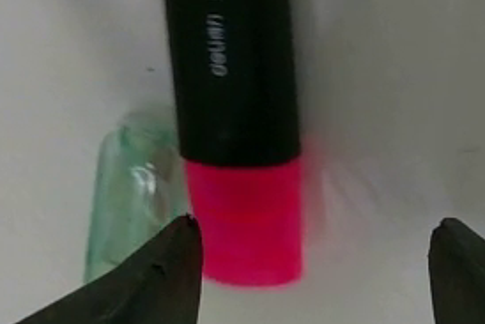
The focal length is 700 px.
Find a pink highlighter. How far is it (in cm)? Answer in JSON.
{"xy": [223, 20], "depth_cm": 13.5}
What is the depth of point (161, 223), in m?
0.169
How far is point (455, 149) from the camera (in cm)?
15.0
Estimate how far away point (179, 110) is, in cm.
14.7
